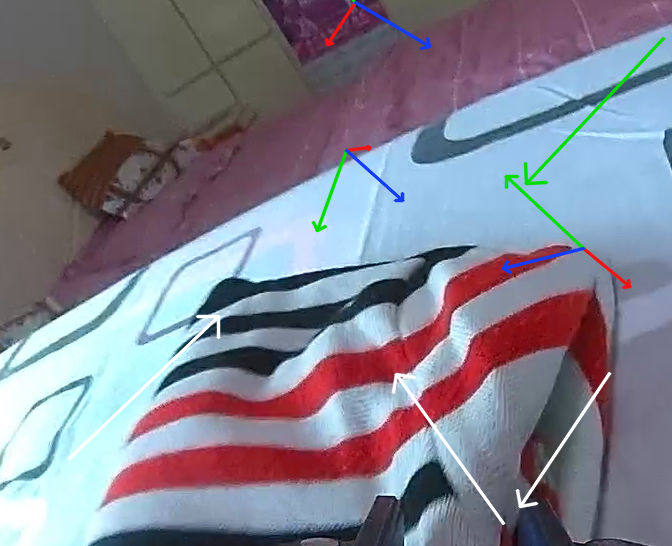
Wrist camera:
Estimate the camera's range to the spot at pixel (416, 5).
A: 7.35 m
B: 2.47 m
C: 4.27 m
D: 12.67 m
B
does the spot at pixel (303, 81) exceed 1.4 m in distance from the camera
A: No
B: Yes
B
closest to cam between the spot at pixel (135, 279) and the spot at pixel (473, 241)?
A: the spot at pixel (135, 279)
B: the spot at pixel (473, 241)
B
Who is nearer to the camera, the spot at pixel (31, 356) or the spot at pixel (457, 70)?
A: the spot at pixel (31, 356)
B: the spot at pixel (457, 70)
A
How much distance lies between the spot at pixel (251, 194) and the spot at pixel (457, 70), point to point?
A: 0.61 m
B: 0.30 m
A
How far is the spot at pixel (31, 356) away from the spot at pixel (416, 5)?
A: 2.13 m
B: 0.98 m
A
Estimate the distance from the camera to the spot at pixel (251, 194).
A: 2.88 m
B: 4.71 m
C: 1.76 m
C
